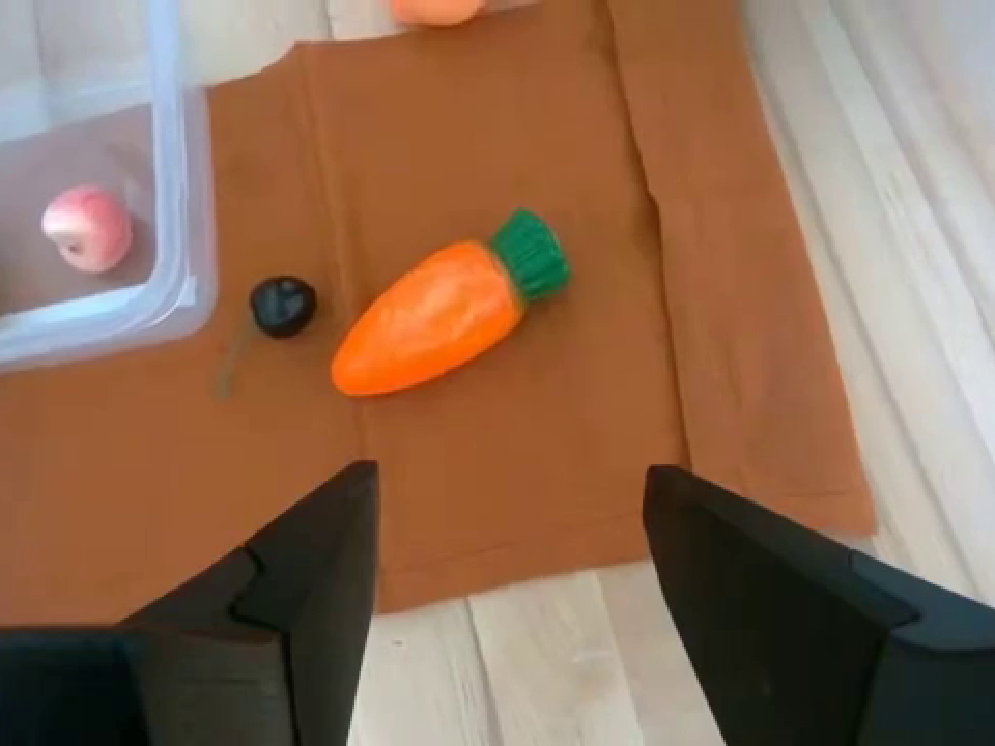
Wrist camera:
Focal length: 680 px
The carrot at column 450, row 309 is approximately 3.7 cm in width.
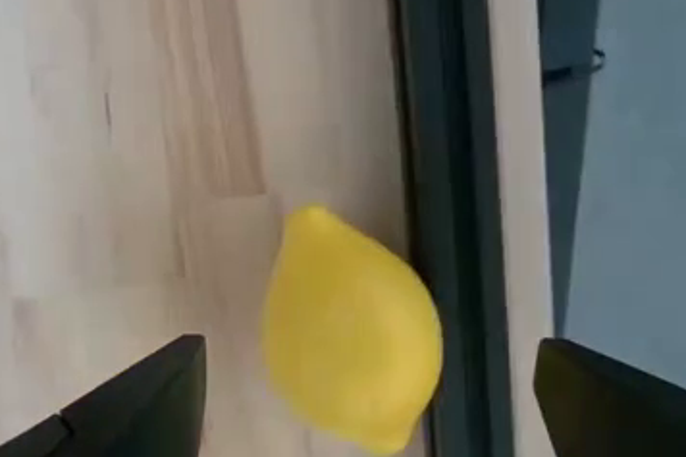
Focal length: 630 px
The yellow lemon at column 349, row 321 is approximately 4.6 cm in width.
